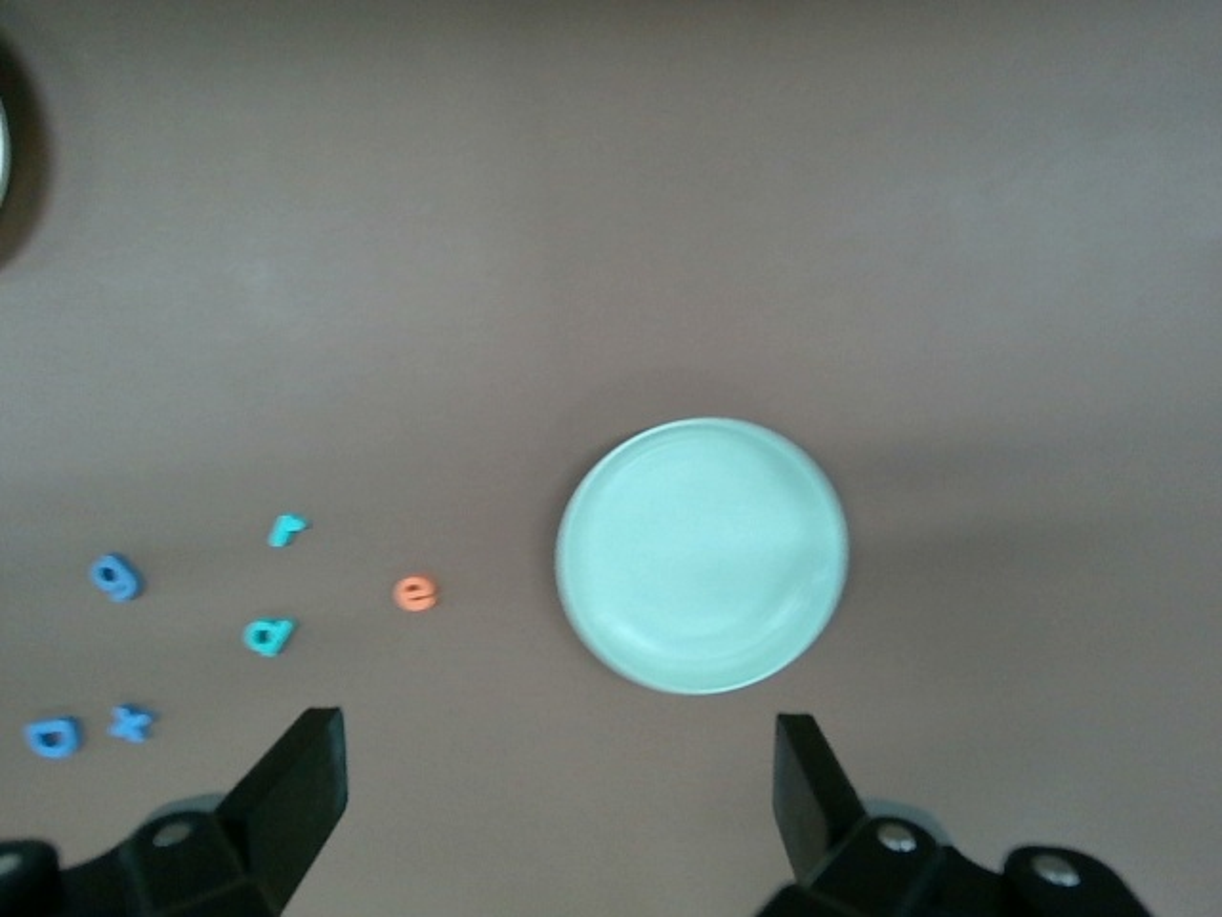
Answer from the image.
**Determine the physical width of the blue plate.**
approx. 20.0 centimetres

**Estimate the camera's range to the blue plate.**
approx. 53.4 centimetres

